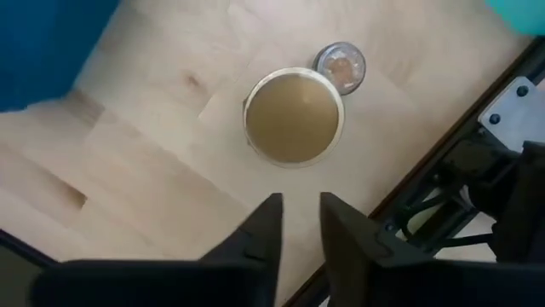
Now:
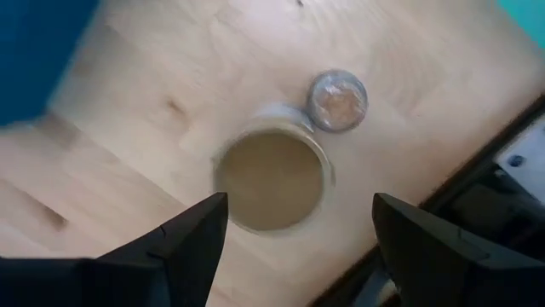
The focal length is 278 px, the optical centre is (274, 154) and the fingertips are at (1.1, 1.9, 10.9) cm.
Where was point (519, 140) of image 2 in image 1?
[496, 101]
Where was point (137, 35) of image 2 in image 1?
[162, 17]
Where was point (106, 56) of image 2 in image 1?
[131, 37]
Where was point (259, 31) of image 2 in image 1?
[271, 12]
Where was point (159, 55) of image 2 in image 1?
[182, 35]
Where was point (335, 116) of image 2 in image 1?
[339, 78]
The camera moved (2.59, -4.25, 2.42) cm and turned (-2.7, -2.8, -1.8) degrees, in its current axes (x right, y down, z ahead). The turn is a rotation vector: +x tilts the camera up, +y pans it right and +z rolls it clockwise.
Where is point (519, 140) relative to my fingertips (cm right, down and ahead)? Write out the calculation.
Same point in image 1: (496, 101)
Lens distortion: small
Corrected for the turn = (496, 101) rotated by (2.7, 2.8, 1.8) degrees = (523, 92)
Shift in y = 92 - 140 = -48 px
Pixels from centre = 92 - 154 = -62 px
Depth = (focal length * move down - pixels from centre * move ahead) / shift = (278 * (-4.25) - (-62) * 2.42) / (-48) = (-1181.5 - (-150.04)) / (-48) = -1031.46 / (-48) = 21.5 cm
Right of the camera: about 19.2 cm
Down from the camera: about -1.1 cm
Offset = (right, down, depth) - fingertips = (19.2, -1.1, 21.5) - (1.1, 1.9, 10.9) = (18.1, -3.0, 10.6) cm
If I closed now, would that point be between the fingertips? no
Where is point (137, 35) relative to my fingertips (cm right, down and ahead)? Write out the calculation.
Same point in image 1: (162, 17)
Lens distortion: small
Corrected for the turn = (162, 17) rotated by (2.7, 2.8, 1.8) degrees = (179, 0)
Shift in x = 179 - 137 = 42 px
Pixels from centre = 179 - 274 = -95 px
Depth = (focal length * move right - pixels from centre * move ahead) / shift = (278 * 2.59 - (-95) * 2.42) / 42 = (720.02 - (-229.9)) / 42 = 949.92 / 42 = 22.6 cm
Right of the camera: about -11.3 cm
Down from the camera: about -9.8 cm
Offset = (right, down, depth) - fingertips = (-11.3, -9.8, 22.6) - (1.1, 1.9, 10.9) = (-12.4, -11.7, 11.7) cm
If I closed now, would that point be between the fingertips? no
